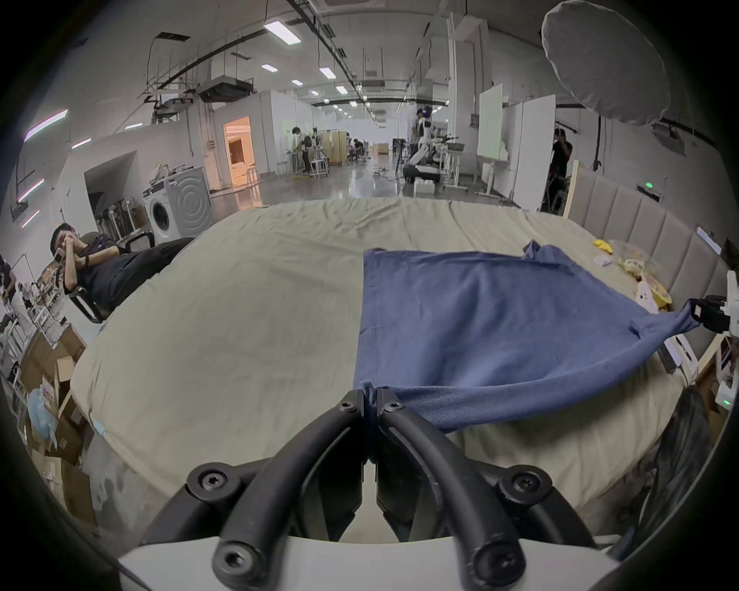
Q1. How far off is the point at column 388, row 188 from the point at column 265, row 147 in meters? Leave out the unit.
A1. 4.63

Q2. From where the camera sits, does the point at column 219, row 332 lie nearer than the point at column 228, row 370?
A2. no

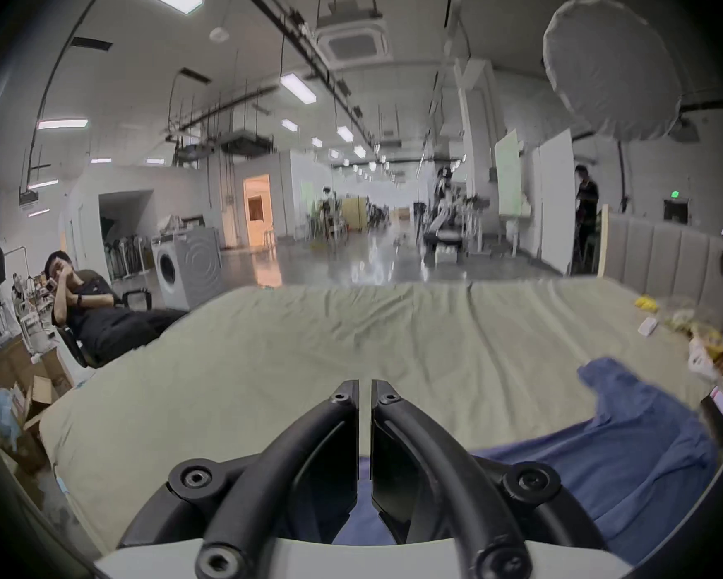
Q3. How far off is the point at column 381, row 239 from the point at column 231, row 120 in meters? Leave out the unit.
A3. 5.86

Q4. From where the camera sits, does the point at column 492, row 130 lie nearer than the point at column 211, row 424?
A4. no

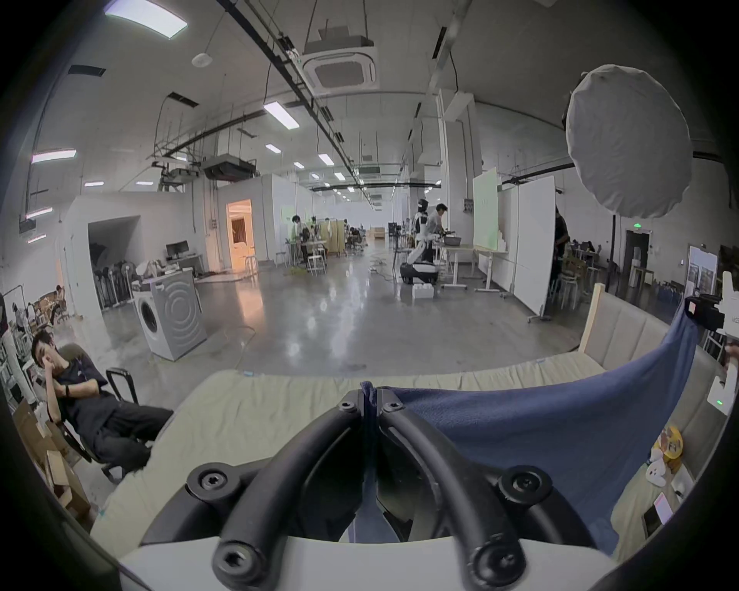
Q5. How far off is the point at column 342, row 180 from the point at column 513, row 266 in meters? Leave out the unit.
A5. 5.92

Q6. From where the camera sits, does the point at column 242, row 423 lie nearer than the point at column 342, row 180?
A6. yes

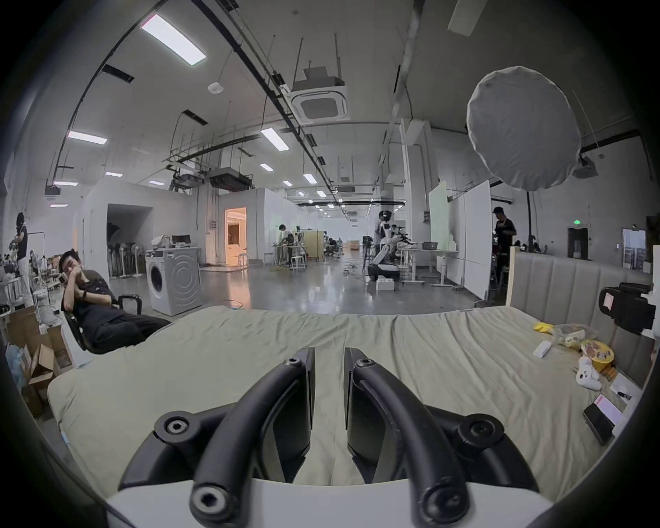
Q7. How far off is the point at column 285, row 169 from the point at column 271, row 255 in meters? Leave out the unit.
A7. 3.58

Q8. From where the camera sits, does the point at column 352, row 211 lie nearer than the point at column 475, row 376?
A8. no

